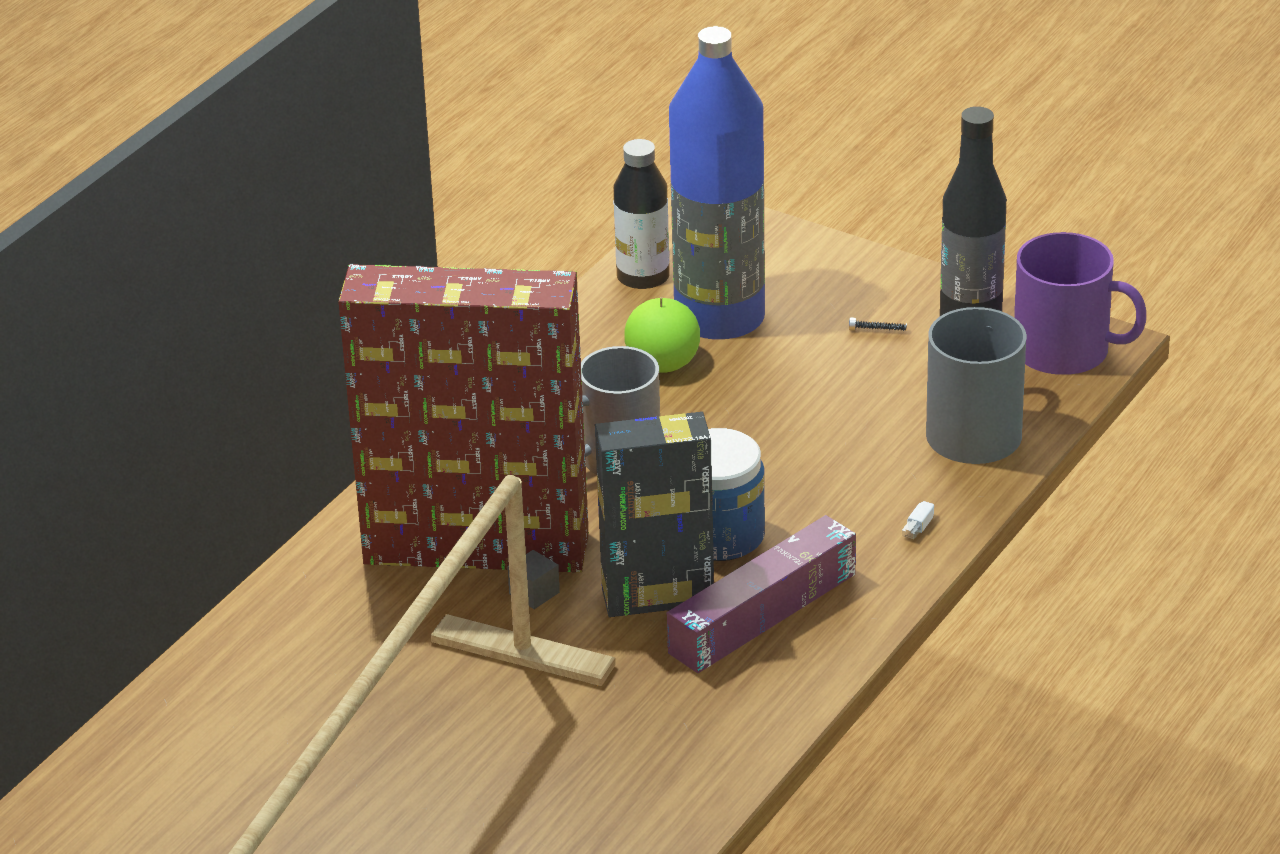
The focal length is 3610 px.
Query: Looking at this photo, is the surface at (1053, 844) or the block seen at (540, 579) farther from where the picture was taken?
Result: The surface at (1053, 844).
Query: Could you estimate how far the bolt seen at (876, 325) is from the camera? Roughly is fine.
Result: ~3.5 m.
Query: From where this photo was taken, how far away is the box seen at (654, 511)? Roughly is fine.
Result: ~3.1 m.
